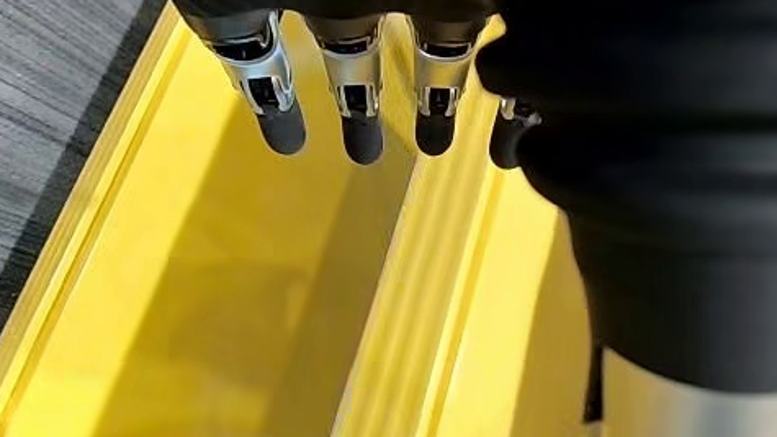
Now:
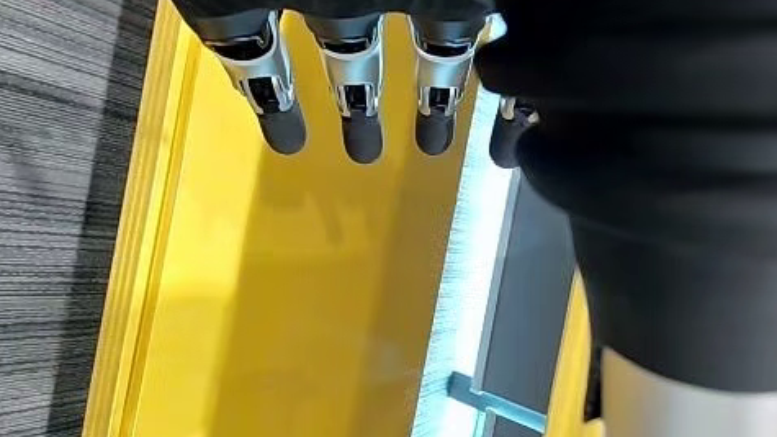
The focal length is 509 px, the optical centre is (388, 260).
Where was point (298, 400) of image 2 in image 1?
[192, 433]
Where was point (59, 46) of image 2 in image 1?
[43, 85]
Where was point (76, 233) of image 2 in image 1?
[10, 246]
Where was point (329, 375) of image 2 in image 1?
[229, 416]
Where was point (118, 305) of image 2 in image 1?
[32, 290]
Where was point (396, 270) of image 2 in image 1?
[314, 329]
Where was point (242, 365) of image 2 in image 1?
[141, 379]
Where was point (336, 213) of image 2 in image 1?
[261, 258]
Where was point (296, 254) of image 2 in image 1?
[216, 285]
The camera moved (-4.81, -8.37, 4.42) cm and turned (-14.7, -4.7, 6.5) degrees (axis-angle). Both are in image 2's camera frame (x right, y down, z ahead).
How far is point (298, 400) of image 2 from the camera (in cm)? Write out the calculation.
Match in image 1: (192, 433)
Lens distortion: small
Corrected for the turn = (192, 433) rotated by (14.7, 4.7, -6.5) degrees = (260, 311)
Shift in y = 311 - 400 = -89 px
Pixels from centre = 311 - 260 = 51 px
Depth = (focal length · move down - pixels from centre · move ahead) / shift = (509 · (-8.37) - 51 · 4.42) / (-89) = (-4260.33 - 225.42) / (-89) = -4485.75 / (-89) = 50.4 cm
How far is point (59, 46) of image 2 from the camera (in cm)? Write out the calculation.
Match in image 1: (43, 85)
Lens distortion: small
Corrected for the turn = (43, 85) rotated by (14.7, 4.7, -6.5) degrees = (39, -20)
Shift in y = -20 - 46 = -66 px
Pixels from centre = -20 - 260 = -280 px
Depth = (focal length · move down - pixels from centre · move ahead) / shift = (509 · (-8.37) - (-280) · 4.42) / (-66) = (-4260.33 - (-1237.6)) / (-66) = -3022.73 / (-66) = 45.8 cm
